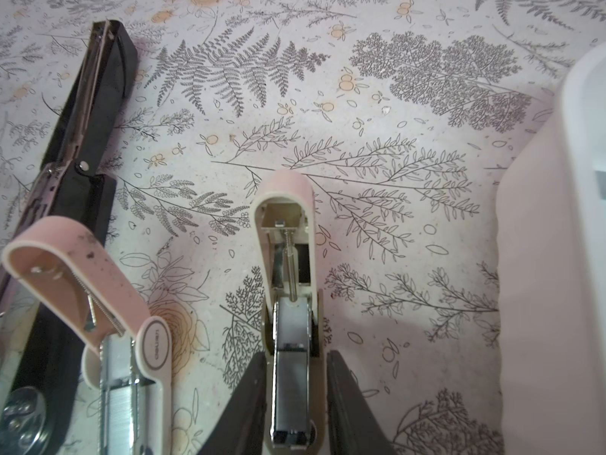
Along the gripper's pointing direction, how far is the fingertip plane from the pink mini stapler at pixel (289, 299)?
0.025 meters

